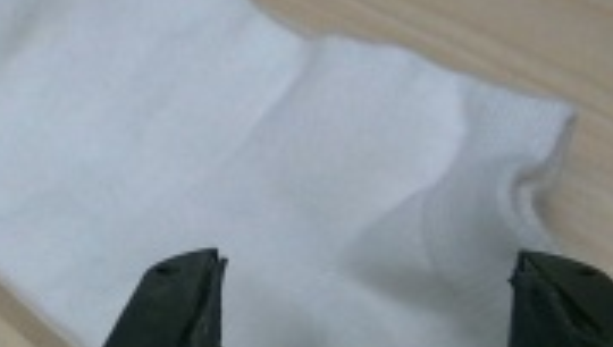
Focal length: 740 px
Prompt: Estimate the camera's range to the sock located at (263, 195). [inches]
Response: About 5.1 inches.

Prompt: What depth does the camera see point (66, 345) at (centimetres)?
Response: About 13.0 centimetres.

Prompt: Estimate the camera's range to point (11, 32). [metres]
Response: About 0.168 metres.

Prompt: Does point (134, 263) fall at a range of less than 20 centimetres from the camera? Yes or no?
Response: Yes.

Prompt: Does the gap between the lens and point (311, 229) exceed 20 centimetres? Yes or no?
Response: No.

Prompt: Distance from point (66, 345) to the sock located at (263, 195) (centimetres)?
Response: About 4.5 centimetres.

